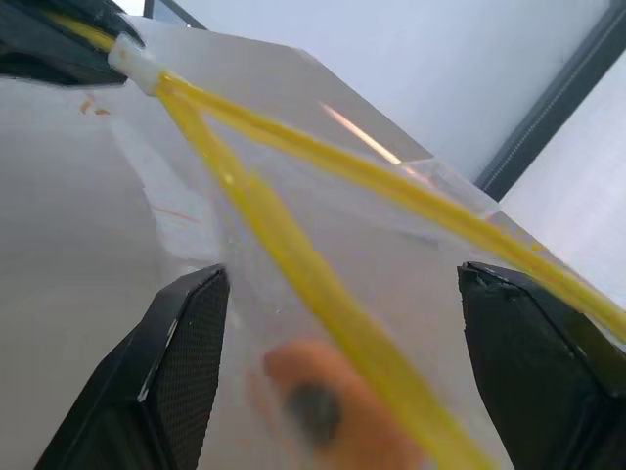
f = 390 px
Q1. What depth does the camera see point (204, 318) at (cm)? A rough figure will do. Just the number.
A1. 8

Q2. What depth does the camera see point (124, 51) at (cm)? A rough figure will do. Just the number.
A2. 12

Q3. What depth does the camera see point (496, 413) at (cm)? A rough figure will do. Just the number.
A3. 8

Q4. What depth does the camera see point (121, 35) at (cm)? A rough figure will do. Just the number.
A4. 12

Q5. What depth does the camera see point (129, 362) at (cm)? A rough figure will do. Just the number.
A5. 6

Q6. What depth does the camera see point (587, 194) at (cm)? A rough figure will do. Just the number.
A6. 67

